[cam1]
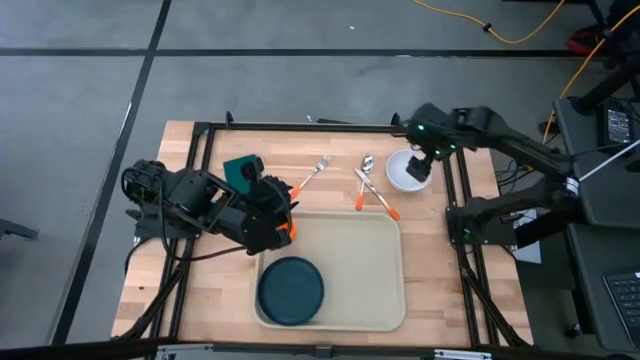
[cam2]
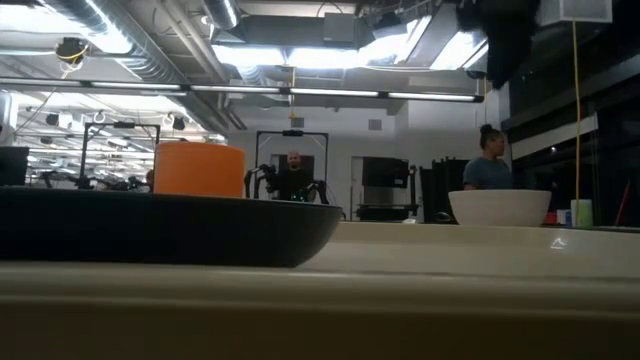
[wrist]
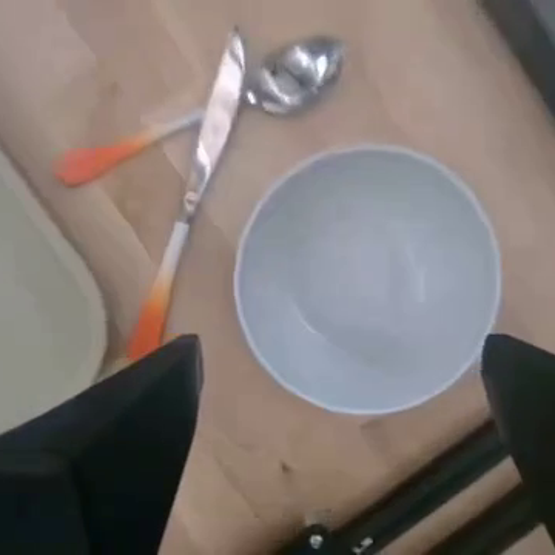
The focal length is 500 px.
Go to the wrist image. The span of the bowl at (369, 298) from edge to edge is 16 cm.
